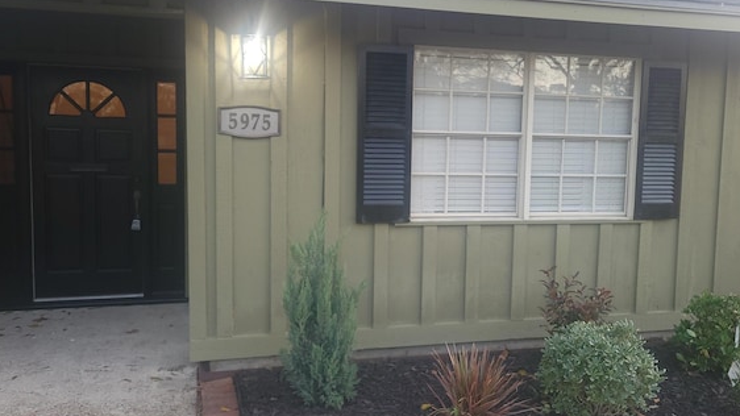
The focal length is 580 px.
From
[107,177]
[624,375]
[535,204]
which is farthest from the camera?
[107,177]

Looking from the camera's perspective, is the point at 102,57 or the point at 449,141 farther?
the point at 102,57

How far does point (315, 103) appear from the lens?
148 inches

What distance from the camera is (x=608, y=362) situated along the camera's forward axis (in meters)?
3.02

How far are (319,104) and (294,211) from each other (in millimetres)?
719

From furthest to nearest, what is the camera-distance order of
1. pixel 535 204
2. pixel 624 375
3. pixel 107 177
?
pixel 107 177
pixel 535 204
pixel 624 375

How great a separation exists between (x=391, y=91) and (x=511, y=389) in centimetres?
198

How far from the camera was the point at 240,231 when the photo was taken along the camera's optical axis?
3765 millimetres

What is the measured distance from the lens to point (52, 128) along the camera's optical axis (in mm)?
4901

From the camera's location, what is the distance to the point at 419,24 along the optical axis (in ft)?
12.7

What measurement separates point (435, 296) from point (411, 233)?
49cm

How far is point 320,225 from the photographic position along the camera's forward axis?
314cm

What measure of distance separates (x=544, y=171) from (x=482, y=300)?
1048mm

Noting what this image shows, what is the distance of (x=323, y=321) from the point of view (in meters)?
3.10

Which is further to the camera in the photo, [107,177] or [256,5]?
[107,177]

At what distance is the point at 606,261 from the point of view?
14.3 feet

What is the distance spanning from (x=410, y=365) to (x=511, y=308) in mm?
885

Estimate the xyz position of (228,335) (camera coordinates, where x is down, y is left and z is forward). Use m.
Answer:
(0.82, 0.92, 3.79)

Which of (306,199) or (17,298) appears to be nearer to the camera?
(306,199)

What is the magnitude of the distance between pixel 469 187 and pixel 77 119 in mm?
3365

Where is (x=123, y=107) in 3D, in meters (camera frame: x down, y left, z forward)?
(-0.87, 2.14, 5.02)

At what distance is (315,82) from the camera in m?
3.76

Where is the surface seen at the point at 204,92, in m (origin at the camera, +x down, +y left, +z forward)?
(-0.72, 1.03, 3.61)
